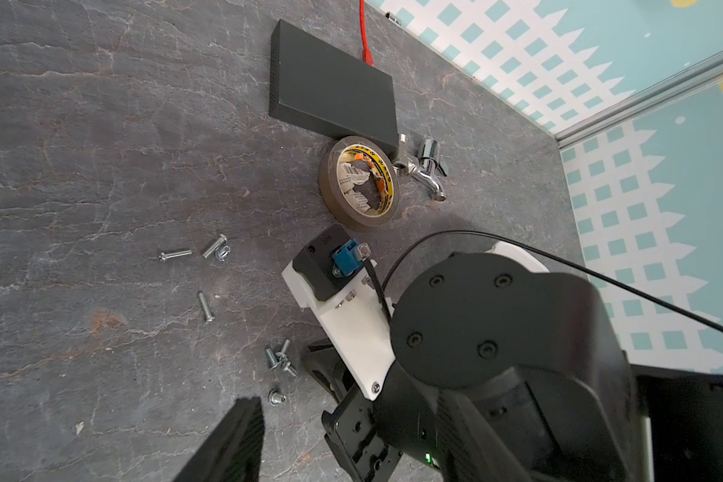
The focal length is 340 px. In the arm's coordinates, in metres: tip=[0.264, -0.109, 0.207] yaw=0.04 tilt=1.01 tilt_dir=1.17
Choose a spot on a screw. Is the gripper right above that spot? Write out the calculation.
Screw: at (487, 348)
Going straight down, the gripper lands at: (192, 394)
Error right in the picture ≈ 0.047 m
Error up in the picture ≈ 0.018 m
Picture right, in the arm's axes = (cos(yaw), sin(yaw)) = (cos(0.04), sin(0.04)) = (0.999, 0.040)
Picture up, in the arm's axes = (-sin(yaw), cos(yaw)) = (-0.040, 0.999)
Move = error right × picture right + error up × picture up = 0.047 × (0.999, 0.040) + 0.018 × (-0.040, 0.999) = (0.046, 0.020) m
Target = tip + move = (0.264, -0.109) + (0.046, 0.020) = (0.310, -0.089) m
Length of the move = √(0.046² + 0.020²) = 0.050 m
Lined up (within 0.02 m)? 0.050 ≥ 0.02, so no
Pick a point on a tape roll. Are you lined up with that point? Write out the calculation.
Tape roll: at (359, 183)
Going straight down, the gripper lands at: (192, 394)
Error right in the picture ≈ 0.144 m
Error up in the picture ≈ 0.201 m
Picture right, in the arm's axes = (cos(yaw), sin(yaw)) = (cos(0.04), sin(0.04)) = (0.999, 0.040)
Picture up, in the arm's axes = (-sin(yaw), cos(yaw)) = (-0.040, 0.999)
Move = error right × picture right + error up × picture up = 0.144 × (0.999, 0.040) + 0.201 × (-0.040, 0.999) = (0.136, 0.207) m
Target = tip + move = (0.264, -0.109) + (0.136, 0.207) = (0.400, 0.098) m
Length of the move = √(0.136² + 0.207²) = 0.248 m
Lined up (within 0.02 m)? 0.248 ≥ 0.02, so no
